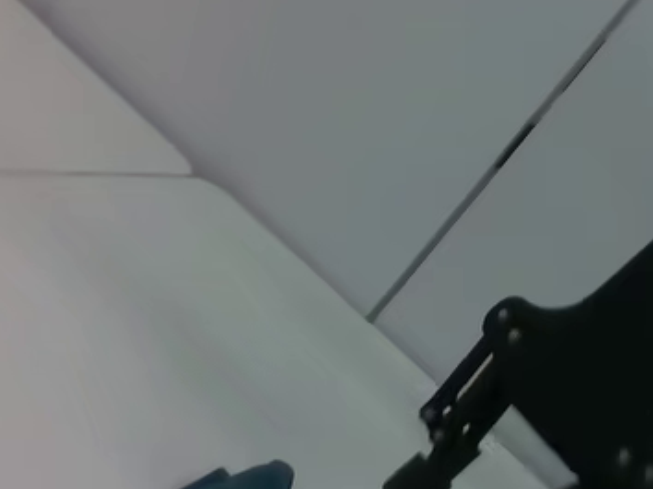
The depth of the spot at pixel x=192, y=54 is 92.1 centimeters.
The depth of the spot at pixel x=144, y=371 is 58.1 centimeters.
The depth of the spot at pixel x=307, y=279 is 85.8 centimeters.
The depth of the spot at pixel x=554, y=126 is 81.3 centimeters.
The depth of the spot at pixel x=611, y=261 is 80.5 centimeters.
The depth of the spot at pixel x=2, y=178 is 66.7 centimeters.
